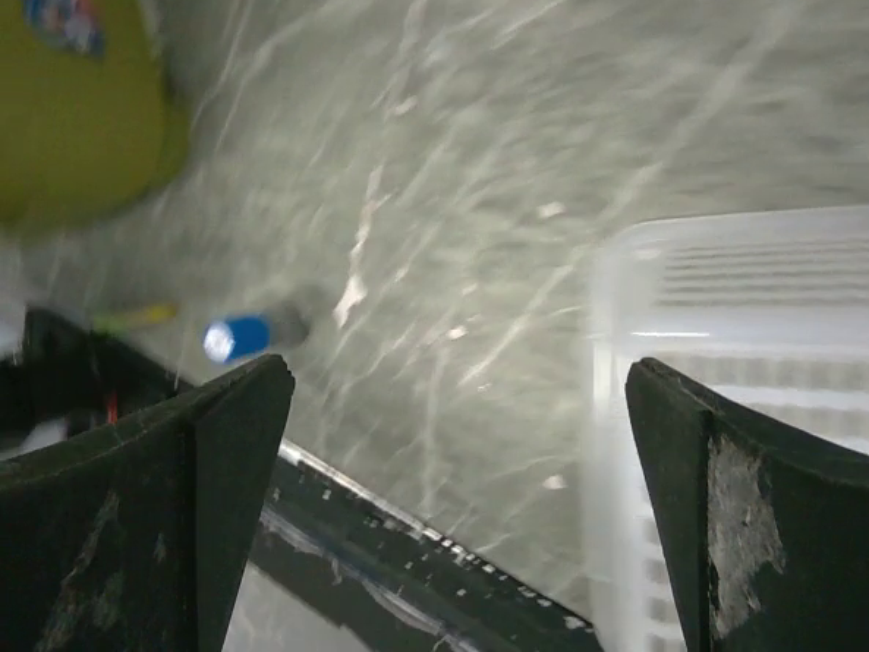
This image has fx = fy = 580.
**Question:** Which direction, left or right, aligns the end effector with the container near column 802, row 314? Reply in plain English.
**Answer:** Right, as far as I can tell.

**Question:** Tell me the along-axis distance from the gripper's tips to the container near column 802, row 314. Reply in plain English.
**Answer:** Close to 0.087 m.

